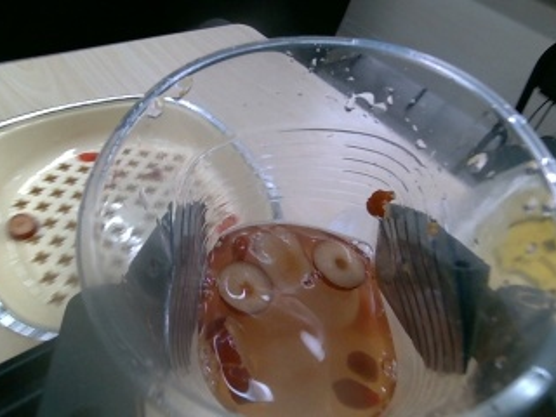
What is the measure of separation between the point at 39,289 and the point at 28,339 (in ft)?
0.126

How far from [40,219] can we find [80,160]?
0.075m

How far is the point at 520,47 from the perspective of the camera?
1.452 meters

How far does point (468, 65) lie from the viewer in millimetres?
1598

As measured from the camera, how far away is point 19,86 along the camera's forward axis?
0.420 m

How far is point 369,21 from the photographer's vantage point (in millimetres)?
1798

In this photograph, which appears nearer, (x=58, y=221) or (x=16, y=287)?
(x=16, y=287)

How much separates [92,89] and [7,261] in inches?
9.76

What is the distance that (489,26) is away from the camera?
1.491 m

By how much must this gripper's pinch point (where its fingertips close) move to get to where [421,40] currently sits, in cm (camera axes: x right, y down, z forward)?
(62.4, -74.3, 156.8)

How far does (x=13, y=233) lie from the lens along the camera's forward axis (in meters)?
0.292

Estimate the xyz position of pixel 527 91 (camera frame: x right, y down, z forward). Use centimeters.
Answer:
(60.9, -28.7, 94.8)

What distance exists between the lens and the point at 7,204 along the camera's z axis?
1.018 ft

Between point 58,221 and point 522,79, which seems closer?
point 58,221

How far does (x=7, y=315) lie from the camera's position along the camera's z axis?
254 mm

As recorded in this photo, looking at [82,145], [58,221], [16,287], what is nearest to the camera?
[16,287]

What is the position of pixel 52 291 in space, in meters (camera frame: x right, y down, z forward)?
(-0.169, 0.062, 0.274)

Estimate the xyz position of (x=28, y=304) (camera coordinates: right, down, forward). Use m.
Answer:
(-0.181, 0.070, 0.263)

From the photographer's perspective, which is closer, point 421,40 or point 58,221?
point 58,221

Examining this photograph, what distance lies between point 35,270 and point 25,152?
122mm

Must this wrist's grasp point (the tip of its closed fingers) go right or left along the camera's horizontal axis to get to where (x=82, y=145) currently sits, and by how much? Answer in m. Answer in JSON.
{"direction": "left", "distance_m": 0.201}

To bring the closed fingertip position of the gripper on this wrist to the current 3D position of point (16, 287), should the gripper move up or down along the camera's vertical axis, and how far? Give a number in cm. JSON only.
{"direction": "down", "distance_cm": 5.2}

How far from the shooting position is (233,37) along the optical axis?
23.58 inches

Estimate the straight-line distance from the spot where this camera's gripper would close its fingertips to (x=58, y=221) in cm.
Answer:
27.7

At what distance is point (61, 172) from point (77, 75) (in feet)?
0.576

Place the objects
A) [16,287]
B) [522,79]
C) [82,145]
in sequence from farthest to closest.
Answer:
[522,79], [82,145], [16,287]
